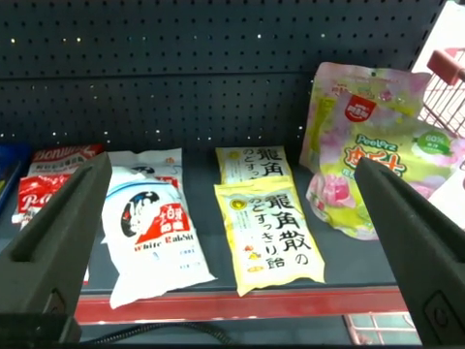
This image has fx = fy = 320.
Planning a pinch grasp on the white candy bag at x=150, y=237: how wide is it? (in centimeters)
I'd put it at 12.3cm.
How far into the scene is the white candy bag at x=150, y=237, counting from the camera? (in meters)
About 0.434m from the camera.
